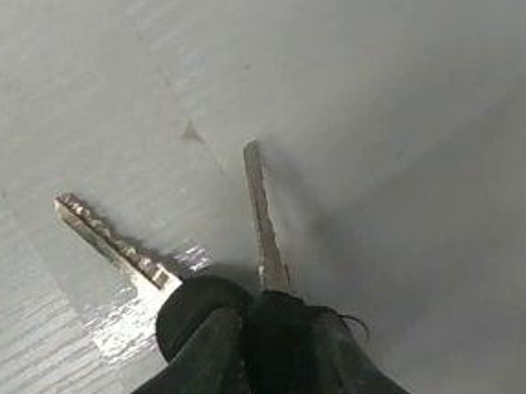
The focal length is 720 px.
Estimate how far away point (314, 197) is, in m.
0.166
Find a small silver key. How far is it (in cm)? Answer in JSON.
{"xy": [154, 279], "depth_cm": 16.9}
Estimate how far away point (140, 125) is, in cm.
16.7
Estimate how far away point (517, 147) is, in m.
0.163
